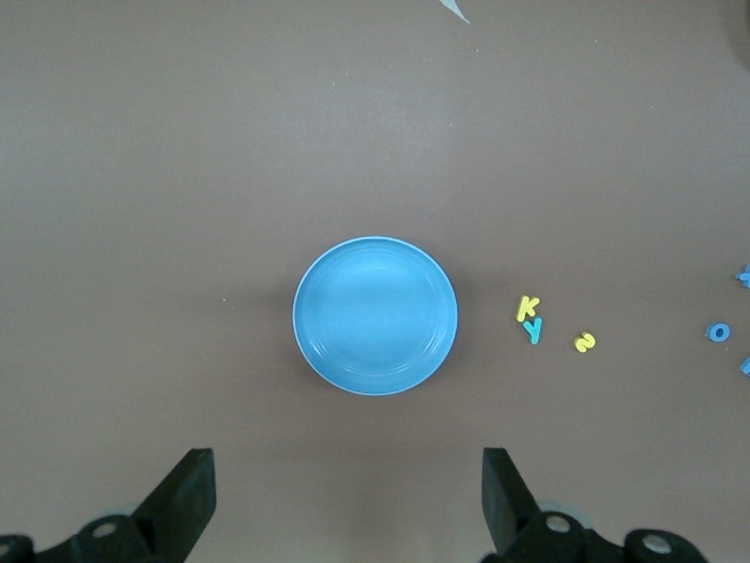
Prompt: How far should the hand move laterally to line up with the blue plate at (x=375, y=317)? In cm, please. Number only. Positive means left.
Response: -0.6

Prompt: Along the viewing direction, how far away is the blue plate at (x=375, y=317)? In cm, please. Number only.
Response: 56.7

